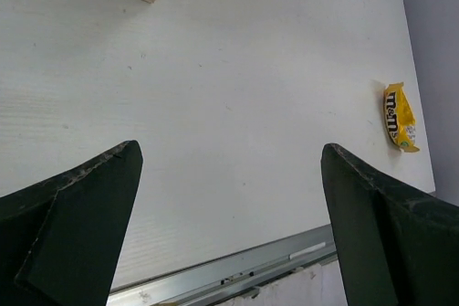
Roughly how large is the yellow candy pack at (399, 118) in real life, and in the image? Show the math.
True size: about 11.8 cm
Endpoints: (395, 84), (403, 150)
Apparent size = sqrt((403 - 395)^2 + (150 - 84)^2) = 66 px
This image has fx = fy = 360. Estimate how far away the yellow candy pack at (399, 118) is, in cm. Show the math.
Distance = focal length * true size / apparent size = 360 * 11.8 / 66 = 64.4 cm
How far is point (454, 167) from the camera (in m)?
0.774
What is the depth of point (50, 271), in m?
0.082
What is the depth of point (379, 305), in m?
0.087
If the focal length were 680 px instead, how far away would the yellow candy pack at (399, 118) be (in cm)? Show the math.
Distance = focal length * true size / apparent size = 680 * 11.8 / 66 = 121.6 cm
